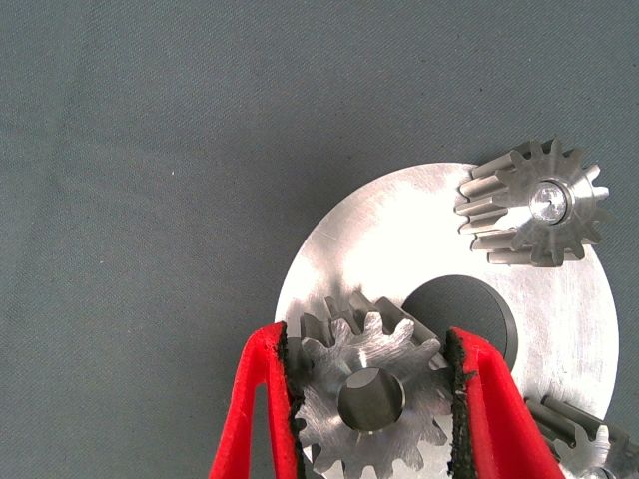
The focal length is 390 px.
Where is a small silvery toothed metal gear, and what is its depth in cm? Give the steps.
Location: (533, 212)
Opposite edges: (531, 142), (531, 263)
Size in the image = 263 - 142 = 121 px
Real size ≈ 3.9 cm
Distance = focal length * real size / size in the image = 390 * 3.9 / 121 = 12.6 cm
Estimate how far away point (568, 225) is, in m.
0.122
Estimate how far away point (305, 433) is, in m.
0.087
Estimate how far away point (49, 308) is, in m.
0.131
